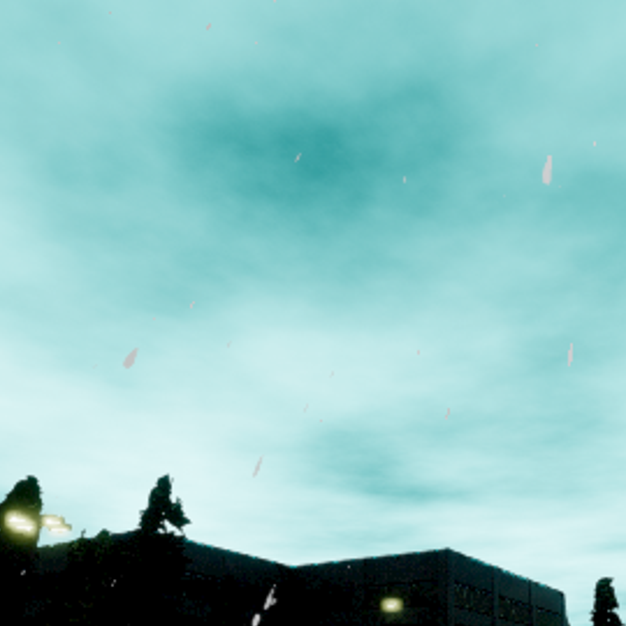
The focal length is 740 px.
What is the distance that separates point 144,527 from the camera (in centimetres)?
3874

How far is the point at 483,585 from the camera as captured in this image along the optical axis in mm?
57976

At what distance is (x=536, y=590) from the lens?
216ft

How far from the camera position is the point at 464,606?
54704 millimetres

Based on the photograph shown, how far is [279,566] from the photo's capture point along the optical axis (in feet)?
206
